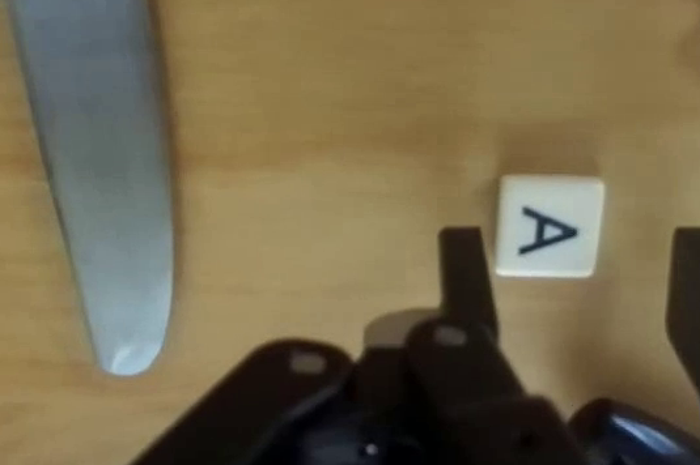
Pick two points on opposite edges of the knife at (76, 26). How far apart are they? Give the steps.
Real size ≈ 2.3 cm
Edge pixels: (15, 41), (152, 10)
Size in the image = √((152 - 15)² + (41 - 10)²) = 140 px
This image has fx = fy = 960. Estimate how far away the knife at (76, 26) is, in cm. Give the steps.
Distance = focal length × real size / size in the image = 960 × 2.3 / 140 = 15.8 cm
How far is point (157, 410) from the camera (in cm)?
18.9
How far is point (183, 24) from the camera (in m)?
0.160
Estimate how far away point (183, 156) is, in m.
0.169
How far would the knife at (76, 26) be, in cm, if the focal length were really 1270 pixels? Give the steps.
Distance = focal length × real size / size in the image = 1270 × 2.3 / 140 = 20.9 cm
